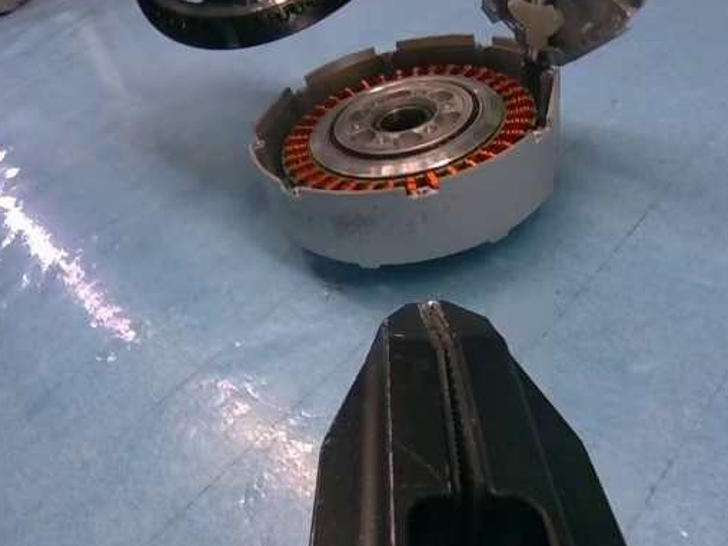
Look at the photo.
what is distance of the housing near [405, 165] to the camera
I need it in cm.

15.7 cm.

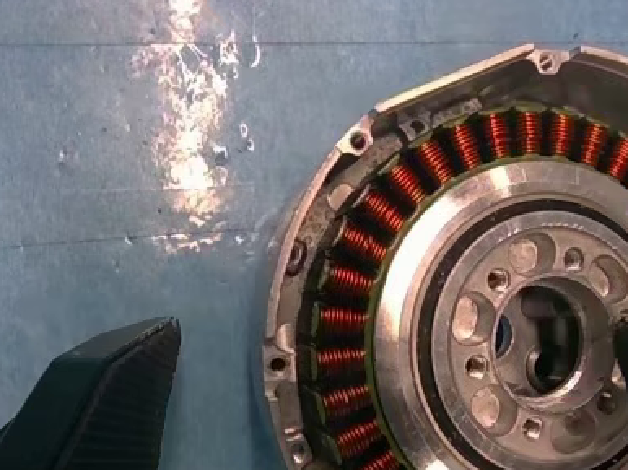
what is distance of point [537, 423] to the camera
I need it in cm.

10.8 cm.

